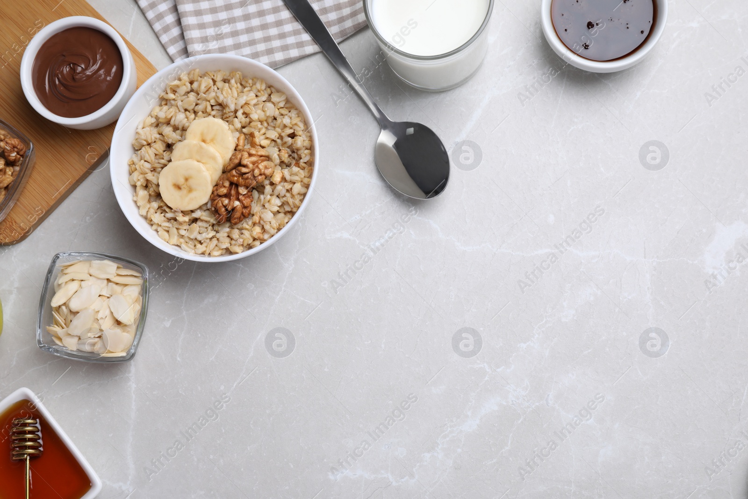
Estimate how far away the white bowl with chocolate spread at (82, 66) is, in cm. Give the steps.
Edges: (20, 72), (136, 73)
Real size ≈ 8.5 cm
Size in the image = sqrt((136 - 20)^2 + (73 - 72)^2) = 116 px
Focal length ≈ 1150 px
Depth = focal length * real size / size in the image = 1150 * 8.5 / 116 = 84.3 cm
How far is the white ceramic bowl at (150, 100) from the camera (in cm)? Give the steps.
Edges: (110, 158), (318, 158)
Real size ≈ 15.2 cm
Size in the image = 318 - 110 = 208 px
Depth = focal length * real size / size in the image = 1150 * 15.2 / 208 = 84.0 cm
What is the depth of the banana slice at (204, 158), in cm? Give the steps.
Edges: (175, 144), (221, 173)
Real size ≈ 4.0 cm
Size in the image = sqrt((221 - 175)^2 + (173 - 144)^2) = 54 px
Depth = focal length * real size / size in the image = 1150 * 4.0 / 54 = 85.2 cm
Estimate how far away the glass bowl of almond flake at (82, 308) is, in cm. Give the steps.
Edges: (39, 305), (148, 305)
Real size ≈ 8.1 cm
Size in the image = 148 - 39 = 109 px
Depth = focal length * real size / size in the image = 1150 * 8.1 / 109 = 85.5 cm
